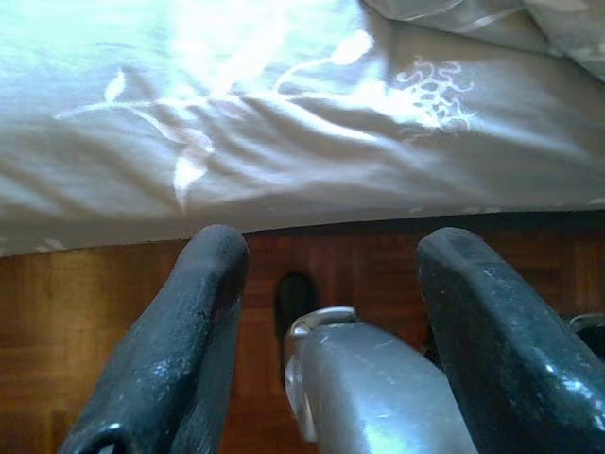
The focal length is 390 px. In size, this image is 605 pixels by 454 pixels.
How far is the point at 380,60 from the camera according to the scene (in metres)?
0.232

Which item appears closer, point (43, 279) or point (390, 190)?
point (390, 190)

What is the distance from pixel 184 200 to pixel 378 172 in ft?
0.411

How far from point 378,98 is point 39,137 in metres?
0.202

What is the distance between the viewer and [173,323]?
0.061 metres

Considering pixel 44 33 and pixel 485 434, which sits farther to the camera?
pixel 44 33

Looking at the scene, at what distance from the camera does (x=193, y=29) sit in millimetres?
221

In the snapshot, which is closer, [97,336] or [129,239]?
[129,239]

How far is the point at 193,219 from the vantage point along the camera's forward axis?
0.250 metres

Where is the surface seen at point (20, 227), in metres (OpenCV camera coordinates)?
(-0.187, 0.001, 0.246)

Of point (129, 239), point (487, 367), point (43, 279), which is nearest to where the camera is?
point (487, 367)

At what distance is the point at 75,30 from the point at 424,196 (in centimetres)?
23.6

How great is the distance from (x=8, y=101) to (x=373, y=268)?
597 millimetres

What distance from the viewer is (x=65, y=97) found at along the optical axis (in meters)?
0.214

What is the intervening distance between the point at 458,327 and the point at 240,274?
1.98 inches

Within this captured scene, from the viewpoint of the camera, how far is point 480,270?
0.247ft

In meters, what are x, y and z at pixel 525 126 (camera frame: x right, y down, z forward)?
(0.142, -0.064, 0.242)

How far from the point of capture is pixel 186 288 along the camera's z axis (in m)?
0.069

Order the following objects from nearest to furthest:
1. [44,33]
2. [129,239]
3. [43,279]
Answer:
1. [44,33]
2. [129,239]
3. [43,279]

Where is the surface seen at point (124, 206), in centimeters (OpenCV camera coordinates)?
(-11.5, -1.2, 24.0)

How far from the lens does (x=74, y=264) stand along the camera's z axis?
0.675 m

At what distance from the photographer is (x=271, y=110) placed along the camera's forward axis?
22.6cm

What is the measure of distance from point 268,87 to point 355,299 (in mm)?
542
